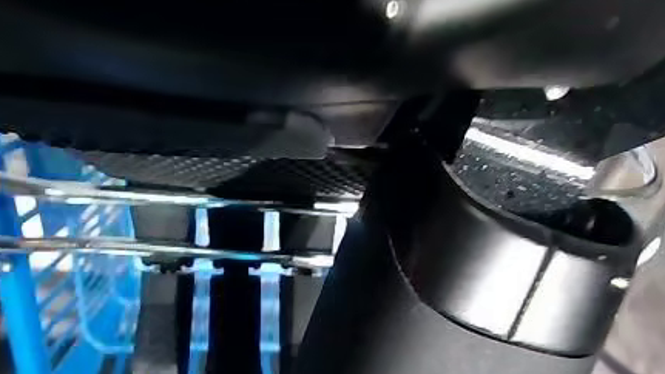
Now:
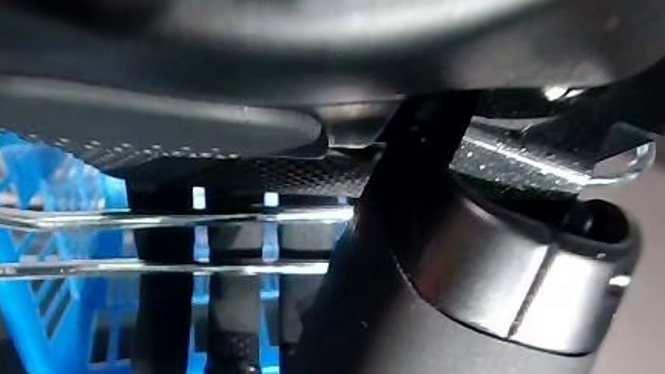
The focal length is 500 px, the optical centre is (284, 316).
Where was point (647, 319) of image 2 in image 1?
out of view
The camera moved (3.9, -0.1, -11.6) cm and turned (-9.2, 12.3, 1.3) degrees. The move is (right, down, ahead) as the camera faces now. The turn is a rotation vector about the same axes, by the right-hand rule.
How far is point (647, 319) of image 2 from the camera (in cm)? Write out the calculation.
In image 1: out of view, so can't triangulate
Estimated depth ≈ 83.9 cm
